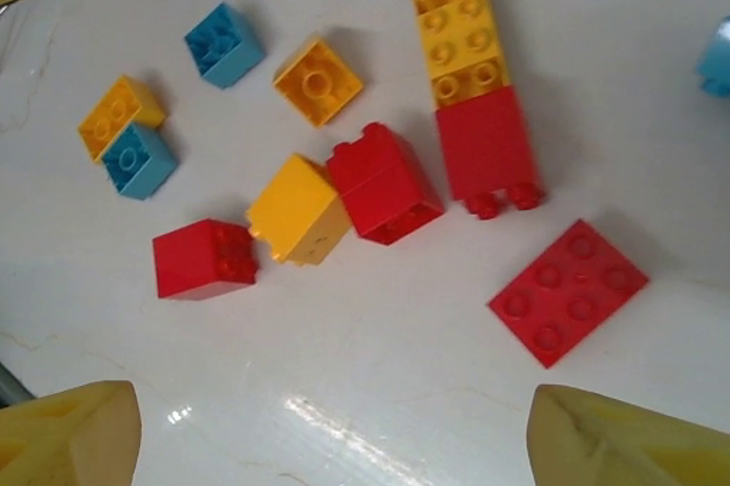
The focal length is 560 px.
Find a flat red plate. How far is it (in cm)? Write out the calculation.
Location: (568, 292)
Opposite edges: (518, 338), (616, 248)
Size in pixels = √((616 − 518)² + (338 − 248)²) = 133 px
Real size ≈ 4.7 cm
Distance = focal length × real size / size in pixels = 560 × 4.7 / 133 = 19.8 cm
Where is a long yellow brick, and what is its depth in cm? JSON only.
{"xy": [460, 33], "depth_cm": 23.8}
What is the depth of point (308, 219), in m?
0.24
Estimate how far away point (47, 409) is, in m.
0.08
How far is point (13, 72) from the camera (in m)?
0.43
